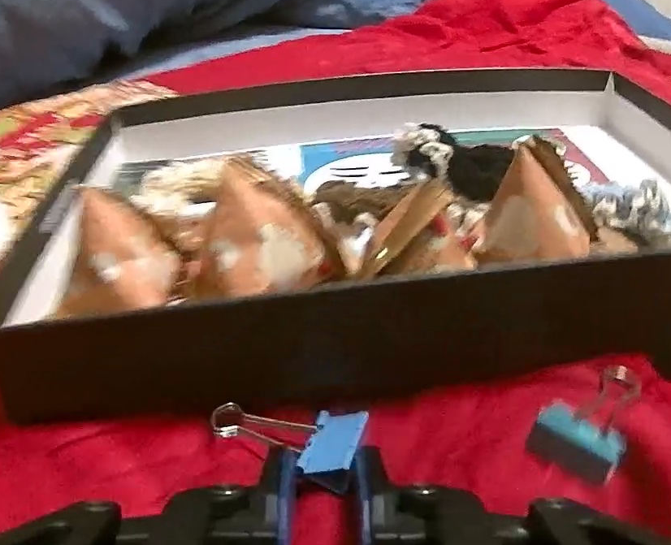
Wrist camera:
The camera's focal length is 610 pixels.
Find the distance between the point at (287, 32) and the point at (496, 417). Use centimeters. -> Somewhere around 65.3 cm.
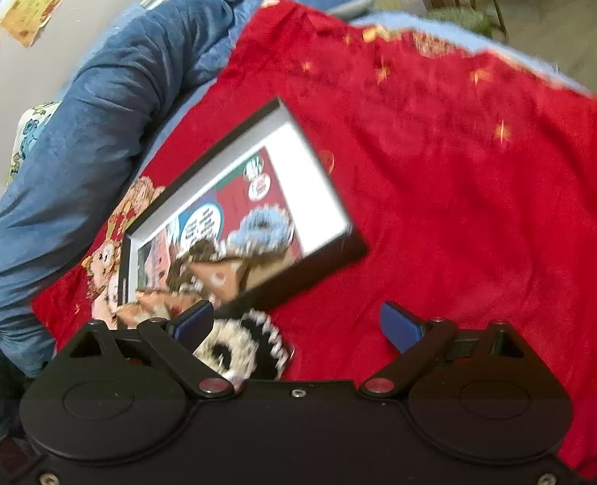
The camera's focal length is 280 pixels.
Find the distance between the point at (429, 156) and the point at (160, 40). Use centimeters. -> Somewhere around 64.4 cm.
